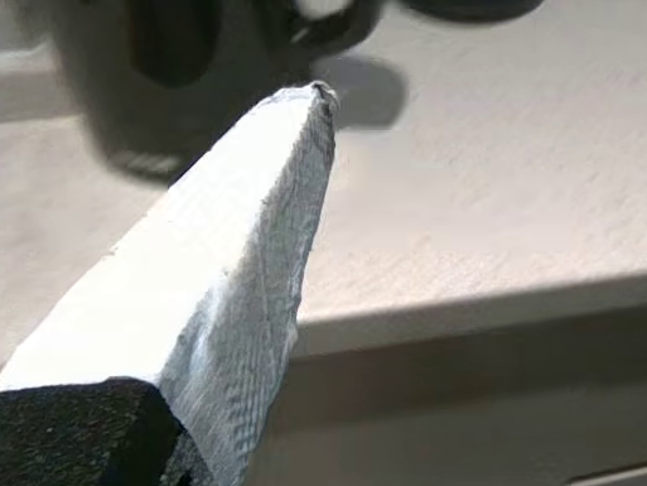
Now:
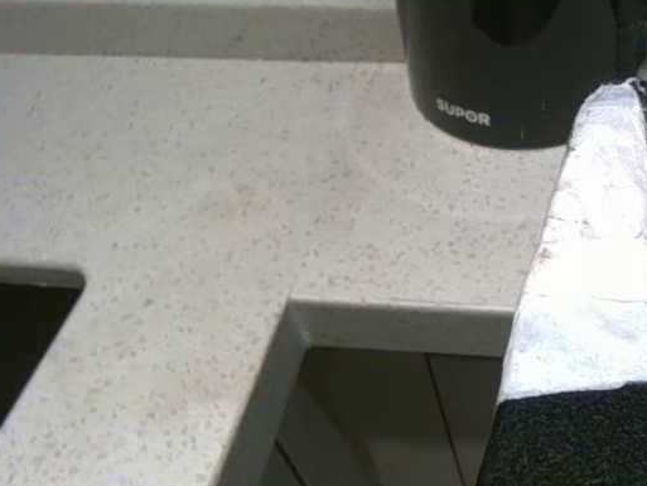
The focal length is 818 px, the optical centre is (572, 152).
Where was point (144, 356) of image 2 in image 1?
out of view
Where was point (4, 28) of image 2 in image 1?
out of view
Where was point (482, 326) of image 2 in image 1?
hidden
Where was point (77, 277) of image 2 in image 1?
out of view
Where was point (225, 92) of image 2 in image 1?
out of view
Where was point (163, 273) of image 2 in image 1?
out of view
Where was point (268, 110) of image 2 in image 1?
out of view
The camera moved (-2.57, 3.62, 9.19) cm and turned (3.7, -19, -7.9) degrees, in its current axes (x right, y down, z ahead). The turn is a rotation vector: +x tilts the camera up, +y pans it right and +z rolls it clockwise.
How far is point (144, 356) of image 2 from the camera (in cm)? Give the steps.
In image 1: out of view, so can't triangulate
Depth by eye ~ 36.2 cm
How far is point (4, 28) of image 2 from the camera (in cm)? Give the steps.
In image 1: out of view, so can't triangulate
Depth by eye ~ 49.4 cm
